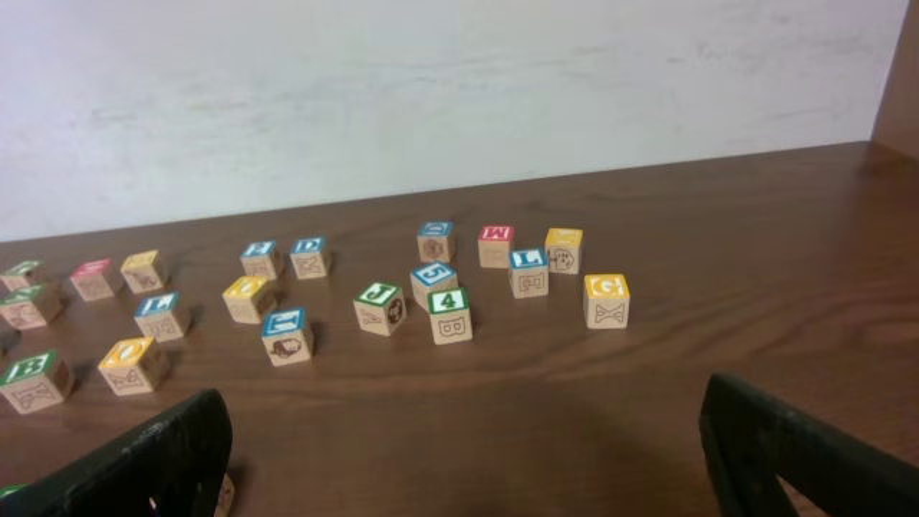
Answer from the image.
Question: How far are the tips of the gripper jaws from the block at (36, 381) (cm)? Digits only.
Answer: 39.6

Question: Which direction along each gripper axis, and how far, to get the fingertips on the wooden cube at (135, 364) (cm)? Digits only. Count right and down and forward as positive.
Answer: [-23.5, 14.1, 20.1]

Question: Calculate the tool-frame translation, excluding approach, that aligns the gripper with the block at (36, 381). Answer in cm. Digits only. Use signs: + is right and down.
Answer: [-30.8, 15.3]

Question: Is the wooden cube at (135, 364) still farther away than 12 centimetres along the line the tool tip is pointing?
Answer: yes

